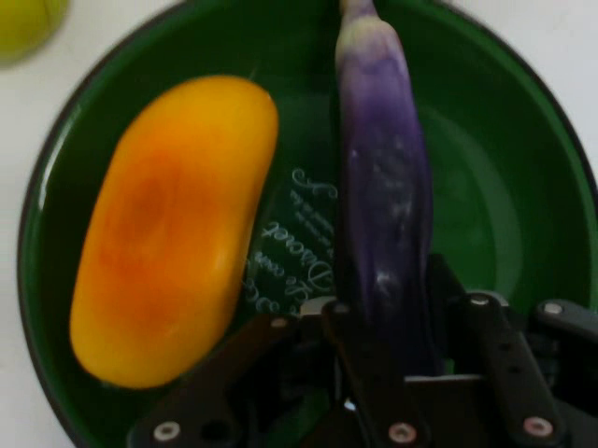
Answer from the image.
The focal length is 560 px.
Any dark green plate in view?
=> yes
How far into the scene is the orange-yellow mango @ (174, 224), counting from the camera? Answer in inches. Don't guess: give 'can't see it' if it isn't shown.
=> 7.7 inches
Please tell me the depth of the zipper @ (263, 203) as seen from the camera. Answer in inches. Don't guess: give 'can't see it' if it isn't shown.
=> can't see it
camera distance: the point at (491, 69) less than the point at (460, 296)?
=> no
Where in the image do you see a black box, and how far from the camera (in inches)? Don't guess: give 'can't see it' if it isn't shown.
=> can't see it
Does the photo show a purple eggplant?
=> yes
